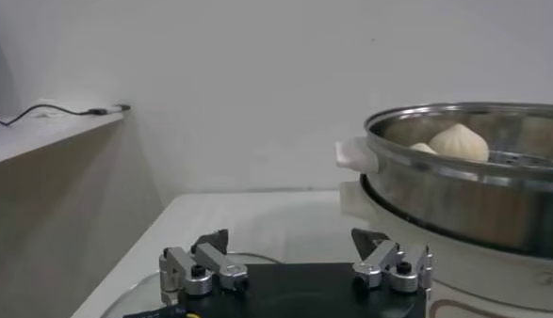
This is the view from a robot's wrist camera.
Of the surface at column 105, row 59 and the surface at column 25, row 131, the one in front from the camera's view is the surface at column 25, row 131.
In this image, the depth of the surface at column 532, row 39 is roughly 0.583 meters.
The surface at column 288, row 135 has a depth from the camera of 0.693 meters.
